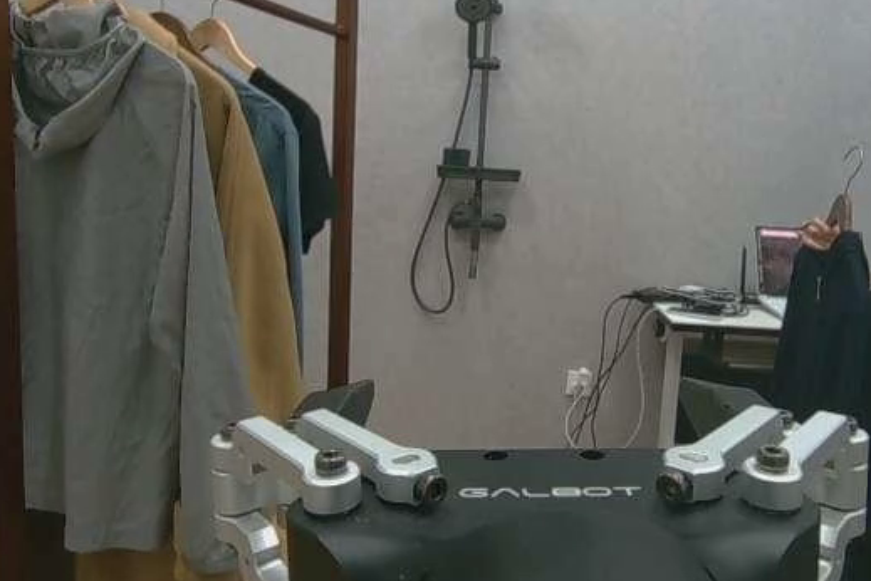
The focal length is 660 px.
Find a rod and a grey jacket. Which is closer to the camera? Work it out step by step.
Rod: pixel (250, 0), depth ≈ 119.0 cm
Grey jacket: pixel (131, 356), depth ≈ 84.5 cm
Comparison: 84.5 < 119.0
Answer: grey jacket
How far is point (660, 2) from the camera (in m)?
2.25
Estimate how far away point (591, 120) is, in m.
2.29
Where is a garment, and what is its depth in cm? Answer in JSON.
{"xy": [318, 188], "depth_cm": 105.7}
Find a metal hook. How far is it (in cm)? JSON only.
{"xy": [858, 148], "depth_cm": 222.8}
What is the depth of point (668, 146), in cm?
229.6
